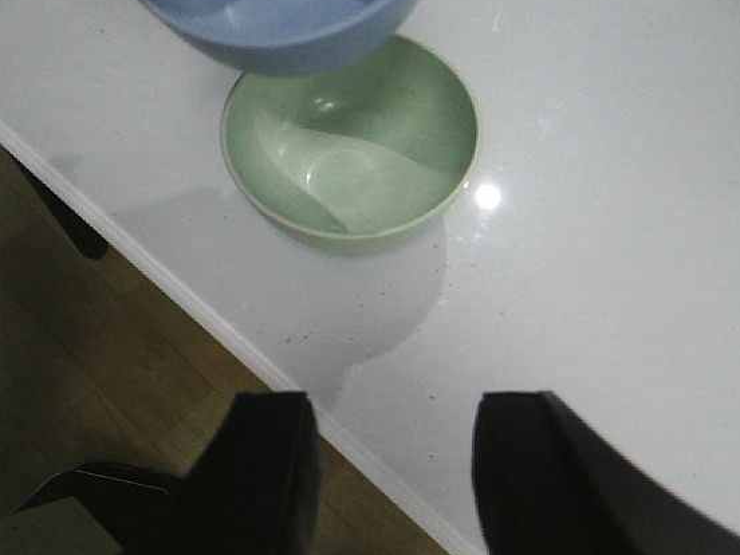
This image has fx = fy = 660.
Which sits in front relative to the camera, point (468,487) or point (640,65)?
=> point (468,487)
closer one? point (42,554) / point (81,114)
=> point (81,114)
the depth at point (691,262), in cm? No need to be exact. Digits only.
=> 37
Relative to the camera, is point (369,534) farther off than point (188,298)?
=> Yep.
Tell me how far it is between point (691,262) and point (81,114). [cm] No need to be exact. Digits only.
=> 37
